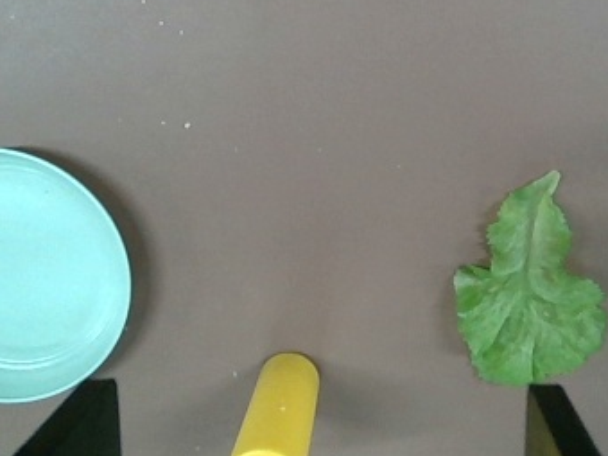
Moving forward 150 millimeters along where it's aimed, does the hand stay short of the lettuce leaf @ <533, 318>? Return a boolean.
True
side-to-side offset of the lettuce leaf @ <533, 318> from fingertips
No need to be exact.
Right 136 millimeters
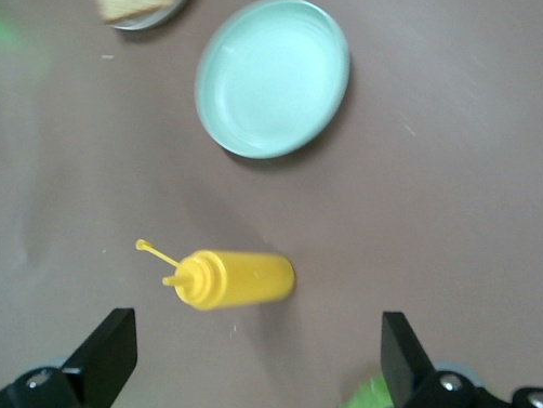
Moving forward 740 millimeters along where it's aimed, does the hand stay short of the mint green plate @ <274, 68>? Return a boolean.
False
side-to-side offset of the yellow squeeze bottle @ <212, 279> from fingertips
No need to be exact.
Left 50 millimeters
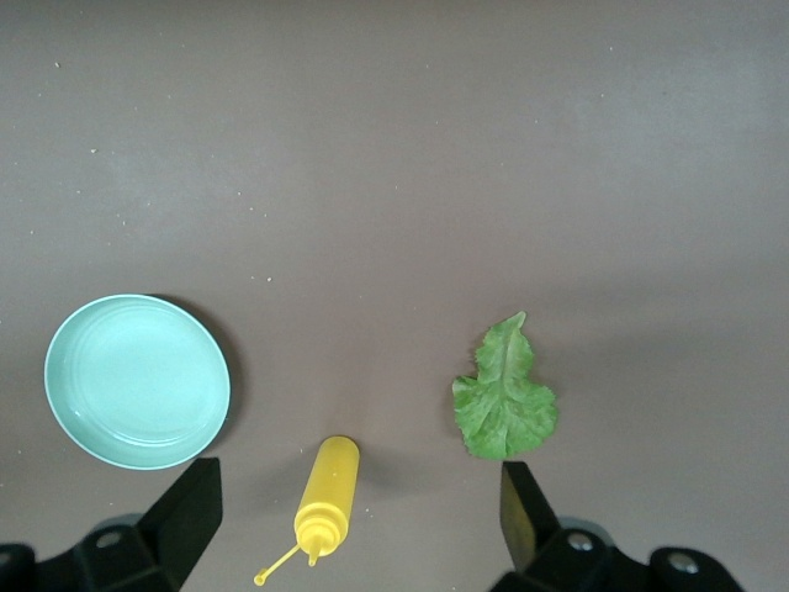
Moving forward 500 millimeters along where it's aimed, does the hand stay short of the lettuce leaf @ <506, 413>? Return a boolean.
False
side-to-side offset of the yellow squeeze bottle @ <322, 521> from fingertips
No need to be exact.
Left 51 millimeters
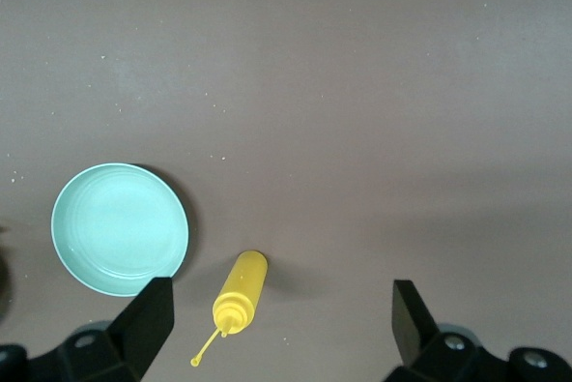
Moving forward 400 millimeters along where it's aimed, does the hand stay short of the yellow sauce bottle @ <235, 305>? Return a boolean.
False
side-to-side offset of the yellow sauce bottle @ <235, 305> from fingertips
No need to be exact.
Left 73 millimeters
